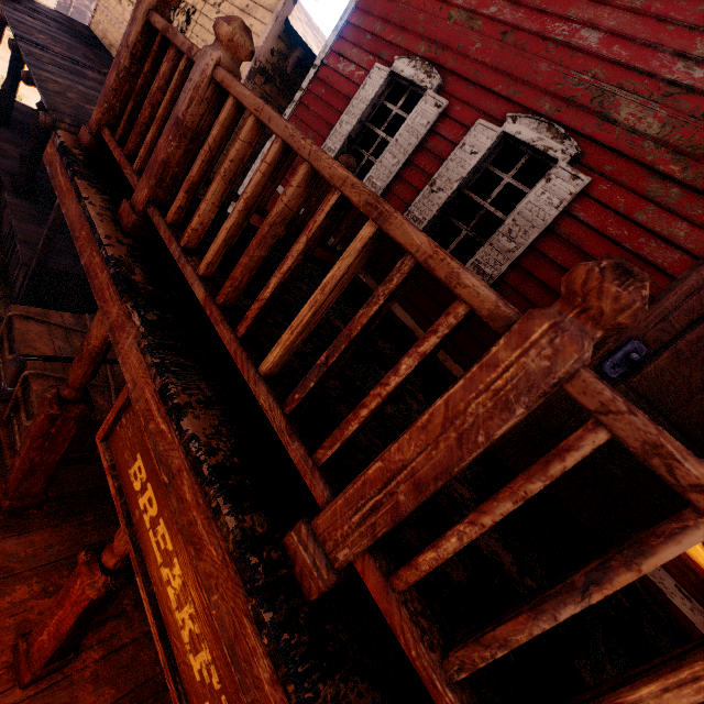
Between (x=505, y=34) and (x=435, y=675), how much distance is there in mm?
5670

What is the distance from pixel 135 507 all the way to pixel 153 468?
209mm

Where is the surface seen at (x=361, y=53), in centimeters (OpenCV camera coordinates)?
(14, -441, 520)

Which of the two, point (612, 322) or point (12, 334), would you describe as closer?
point (612, 322)

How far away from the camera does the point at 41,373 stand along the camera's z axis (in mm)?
4293

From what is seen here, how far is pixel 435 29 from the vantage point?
178 inches

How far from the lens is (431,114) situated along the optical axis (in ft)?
14.4

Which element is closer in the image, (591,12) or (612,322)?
(612,322)

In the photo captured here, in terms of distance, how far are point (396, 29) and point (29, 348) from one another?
6.49 m

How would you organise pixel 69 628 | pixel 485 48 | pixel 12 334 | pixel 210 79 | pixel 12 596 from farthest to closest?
pixel 12 334 → pixel 485 48 → pixel 12 596 → pixel 69 628 → pixel 210 79

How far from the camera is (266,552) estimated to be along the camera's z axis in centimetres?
100

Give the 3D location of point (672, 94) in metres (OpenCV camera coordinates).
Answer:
(2.87, -2.31, 3.15)

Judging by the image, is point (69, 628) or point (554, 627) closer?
point (554, 627)

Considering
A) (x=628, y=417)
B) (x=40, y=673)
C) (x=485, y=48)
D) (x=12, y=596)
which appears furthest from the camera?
(x=485, y=48)

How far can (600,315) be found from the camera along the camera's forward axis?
697mm

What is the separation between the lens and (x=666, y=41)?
3.20 metres

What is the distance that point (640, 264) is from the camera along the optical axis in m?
3.17

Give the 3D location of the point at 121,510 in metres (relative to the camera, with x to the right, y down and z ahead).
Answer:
(-0.96, 0.66, 1.46)

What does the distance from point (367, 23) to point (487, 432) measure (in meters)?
6.66

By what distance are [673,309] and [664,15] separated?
312cm

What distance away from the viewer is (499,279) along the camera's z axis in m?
3.83

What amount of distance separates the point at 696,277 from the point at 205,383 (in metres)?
2.79

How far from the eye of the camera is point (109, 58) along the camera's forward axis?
974 cm
